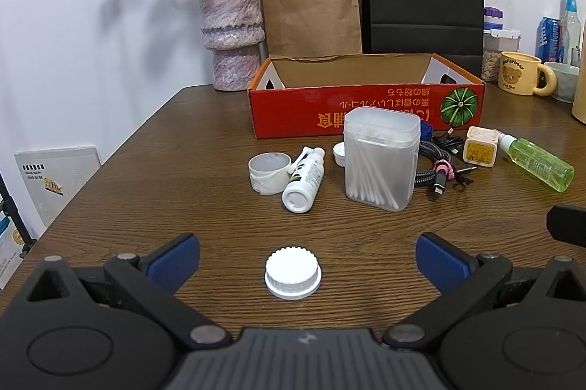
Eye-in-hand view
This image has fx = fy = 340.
Operator: If the right half of the photo were blacked out, could you still see the small green spray bottle near (x=556, y=173)? Answer in JSON.
Robot: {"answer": "no"}
Operator: After a horizontal flip of the picture, which one should I tell a viewer is the leftmost, the untouched white cap near (x=291, y=268) or the small green spray bottle near (x=556, y=173)? Answer in JSON.
Robot: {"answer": "the small green spray bottle"}
